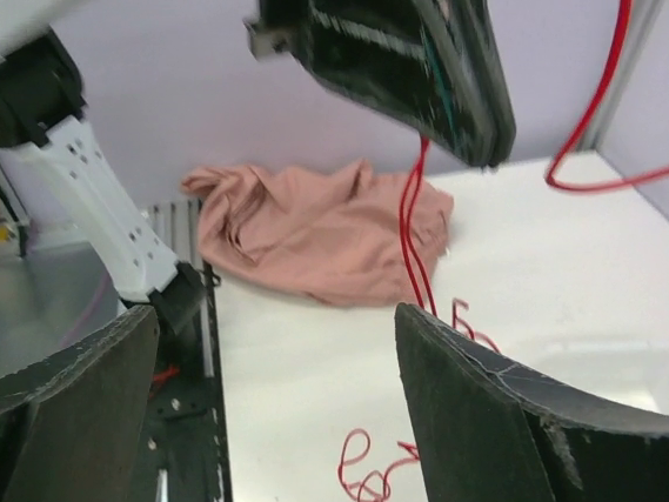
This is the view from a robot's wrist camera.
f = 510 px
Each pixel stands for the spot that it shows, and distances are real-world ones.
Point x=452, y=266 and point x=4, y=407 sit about 29 inches from each other.
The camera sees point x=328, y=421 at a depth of 23 inches.
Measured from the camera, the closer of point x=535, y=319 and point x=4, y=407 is point x=4, y=407.
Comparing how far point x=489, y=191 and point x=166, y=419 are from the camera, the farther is point x=489, y=191.
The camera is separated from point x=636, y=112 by 35 inches.
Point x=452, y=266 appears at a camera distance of 30 inches.
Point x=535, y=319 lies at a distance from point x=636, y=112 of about 17 inches.
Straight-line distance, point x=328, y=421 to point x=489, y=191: 20 inches.
